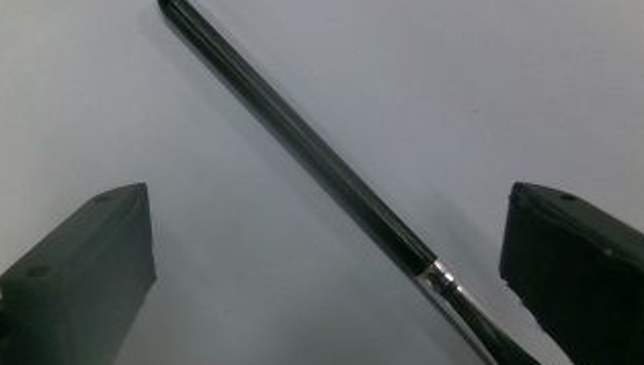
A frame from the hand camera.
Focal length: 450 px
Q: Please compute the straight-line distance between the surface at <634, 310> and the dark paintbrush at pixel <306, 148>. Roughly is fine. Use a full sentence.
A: The vector from the surface at <634, 310> to the dark paintbrush at pixel <306, 148> has a length of 7 cm.
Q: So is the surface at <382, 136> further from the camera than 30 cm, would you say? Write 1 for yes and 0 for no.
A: 0
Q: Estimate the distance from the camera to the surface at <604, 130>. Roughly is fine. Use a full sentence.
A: From the look of it, the surface at <604, 130> is 13 cm from the camera.
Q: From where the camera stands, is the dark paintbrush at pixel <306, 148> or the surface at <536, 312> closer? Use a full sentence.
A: The nearer to the camera, of the dark paintbrush at pixel <306, 148> and the surface at <536, 312>, is the surface at <536, 312>.
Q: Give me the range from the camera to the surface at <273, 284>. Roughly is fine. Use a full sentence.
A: The estimated depth of the surface at <273, 284> from the camera is 11 cm.
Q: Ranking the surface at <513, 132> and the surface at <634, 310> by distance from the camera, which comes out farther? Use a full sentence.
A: Of the surface at <513, 132> and the surface at <634, 310>, the more distant from the viewpoint is the surface at <513, 132>.
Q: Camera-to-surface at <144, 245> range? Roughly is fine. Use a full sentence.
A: The camera sees the surface at <144, 245> at a depth of 9 cm.
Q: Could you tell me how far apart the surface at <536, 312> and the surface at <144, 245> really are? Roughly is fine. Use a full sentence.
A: The surface at <536, 312> and the surface at <144, 245> sit about 8 cm from each other.
